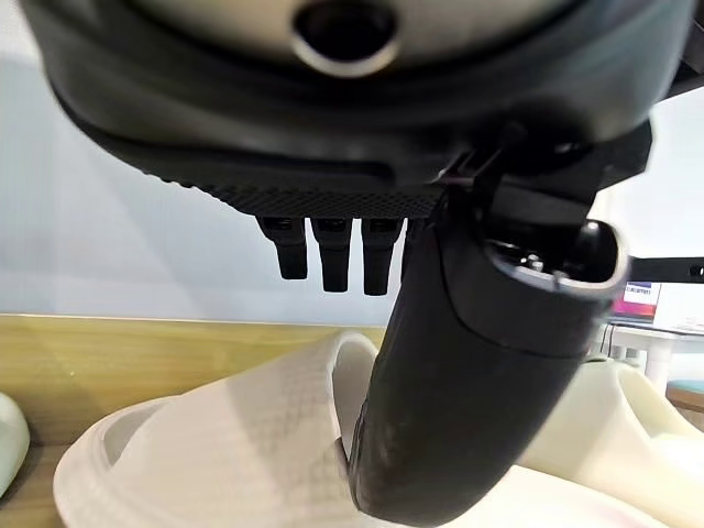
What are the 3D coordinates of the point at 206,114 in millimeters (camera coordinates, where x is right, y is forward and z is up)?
(-25, 52, 25)

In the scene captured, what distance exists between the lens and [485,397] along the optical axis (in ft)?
0.20

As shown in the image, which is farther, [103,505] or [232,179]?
[103,505]

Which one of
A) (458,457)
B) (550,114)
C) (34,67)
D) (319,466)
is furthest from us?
(34,67)

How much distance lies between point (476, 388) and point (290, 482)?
0.272ft

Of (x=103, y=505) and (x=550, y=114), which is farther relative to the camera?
(x=103, y=505)

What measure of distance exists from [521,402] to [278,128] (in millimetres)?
64

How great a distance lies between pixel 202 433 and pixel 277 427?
0.04 meters

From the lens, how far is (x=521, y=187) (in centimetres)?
5.5

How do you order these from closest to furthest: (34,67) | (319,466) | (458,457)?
(458,457), (319,466), (34,67)

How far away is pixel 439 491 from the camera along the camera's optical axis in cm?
8.1

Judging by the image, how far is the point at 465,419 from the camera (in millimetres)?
66

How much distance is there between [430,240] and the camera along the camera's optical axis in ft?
0.20

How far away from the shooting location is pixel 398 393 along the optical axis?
71 millimetres

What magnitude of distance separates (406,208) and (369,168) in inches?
0.90

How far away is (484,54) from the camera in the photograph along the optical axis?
0.04 m

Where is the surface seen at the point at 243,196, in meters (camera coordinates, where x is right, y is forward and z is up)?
(-0.031, 0.082, 0.020)

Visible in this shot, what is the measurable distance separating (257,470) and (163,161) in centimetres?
10.6

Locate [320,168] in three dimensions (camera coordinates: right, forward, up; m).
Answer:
(-0.009, 0.065, 0.021)

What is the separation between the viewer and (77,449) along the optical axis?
0.14 metres

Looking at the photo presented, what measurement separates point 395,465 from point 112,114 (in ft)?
0.29

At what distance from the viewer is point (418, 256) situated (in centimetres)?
6.3

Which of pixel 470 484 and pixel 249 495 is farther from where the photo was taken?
pixel 249 495
